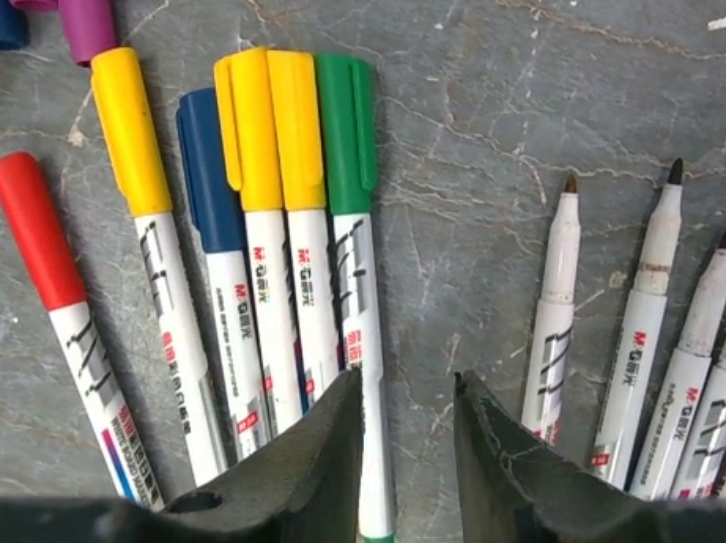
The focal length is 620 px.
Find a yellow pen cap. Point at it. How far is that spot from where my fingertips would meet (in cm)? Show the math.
Where the fingertips would meet: pixel (408, 391), depth ≈ 14.9 cm
Yellow pen cap: pixel (292, 68), depth ≈ 15.1 cm
Ahead = object depth − fingertip depth = 15.1 − 14.9 = 0.2 cm
Right of the fingertips ≈ -2.9 cm
Down from the fingertips ≈ -7.9 cm
Total distance = √(ahead² + right² + down²) = √(0.2² + (-2.9)² + (-7.9)²) = 8.4 cm
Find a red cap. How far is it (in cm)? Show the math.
Location: (14, 173)
Edges: (8, 155), (64, 305)
Size in the image = √((64 − 8)² + (305 − 155)²) = 160 px
Actual size ≈ 4.1 cm
Depth = focal length × actual size ÷ size in the image = 620 × 4.1 ÷ 160 = 15.9 cm
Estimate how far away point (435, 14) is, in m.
0.160
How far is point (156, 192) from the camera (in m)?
0.161
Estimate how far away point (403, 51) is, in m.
0.161
